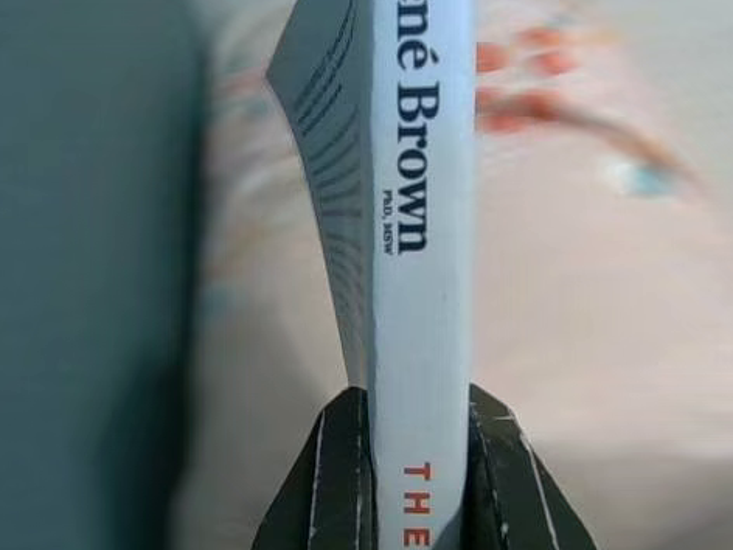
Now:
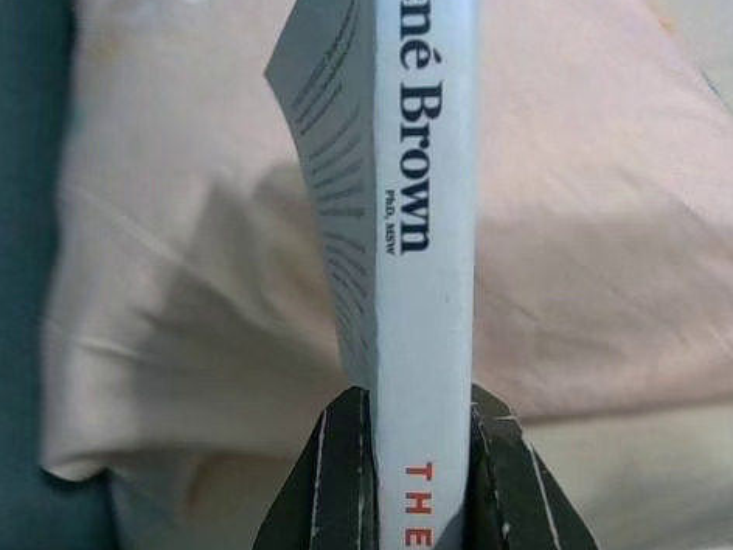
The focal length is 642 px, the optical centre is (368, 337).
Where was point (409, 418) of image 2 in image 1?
moved
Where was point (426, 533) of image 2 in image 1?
moved
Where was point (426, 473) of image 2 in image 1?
moved
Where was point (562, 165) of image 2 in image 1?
[694, 404]
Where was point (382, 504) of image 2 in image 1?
moved
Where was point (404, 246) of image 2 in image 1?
moved
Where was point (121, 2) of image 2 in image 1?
[276, 195]
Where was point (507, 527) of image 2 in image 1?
on the gripper
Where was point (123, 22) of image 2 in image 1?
[277, 214]
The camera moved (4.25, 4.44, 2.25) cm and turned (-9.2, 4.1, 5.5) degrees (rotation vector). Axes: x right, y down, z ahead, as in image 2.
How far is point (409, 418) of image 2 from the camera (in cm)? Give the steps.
Same point in image 1: it moved, so can't triangulate
Estimated depth ≈ 7.7 cm
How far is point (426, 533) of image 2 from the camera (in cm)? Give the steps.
Same point in image 1: it moved, so can't triangulate
Estimated depth ≈ 8.0 cm
